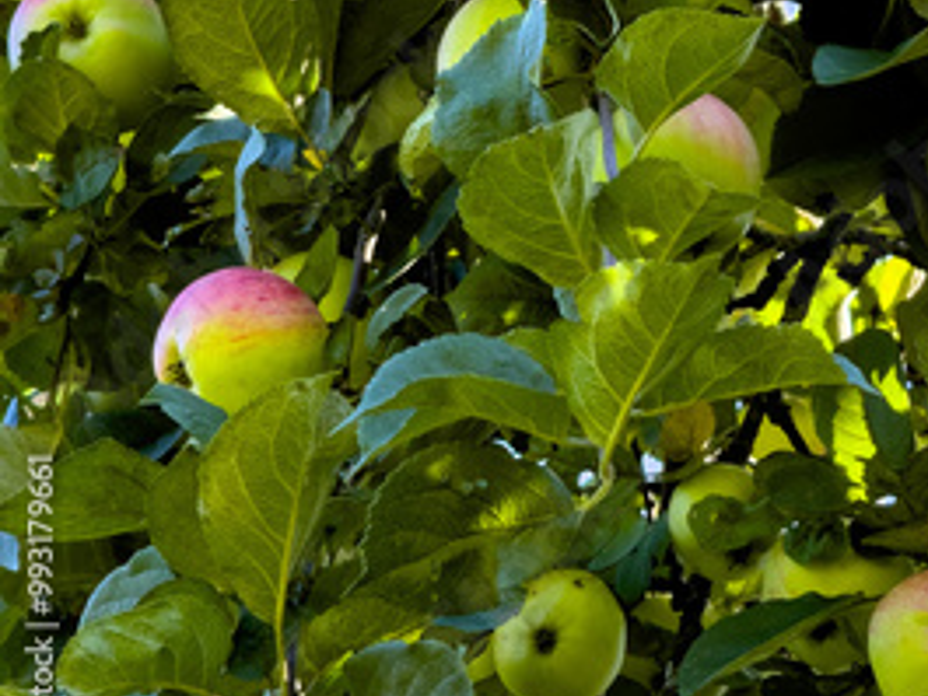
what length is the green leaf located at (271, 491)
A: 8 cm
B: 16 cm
A
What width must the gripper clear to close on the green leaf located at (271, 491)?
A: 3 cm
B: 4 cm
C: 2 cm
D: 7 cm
B
